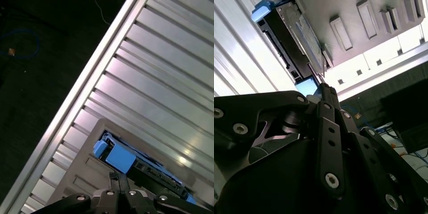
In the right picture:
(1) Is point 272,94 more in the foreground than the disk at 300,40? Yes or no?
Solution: yes
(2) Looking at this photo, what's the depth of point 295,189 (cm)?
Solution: I'd estimate 6.3cm.
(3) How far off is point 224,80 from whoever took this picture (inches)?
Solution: 13.5in, roughly.
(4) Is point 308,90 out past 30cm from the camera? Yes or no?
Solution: no
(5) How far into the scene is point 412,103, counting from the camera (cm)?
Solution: Close to 117.5cm.
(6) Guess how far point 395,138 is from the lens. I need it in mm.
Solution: 1349mm from the camera.
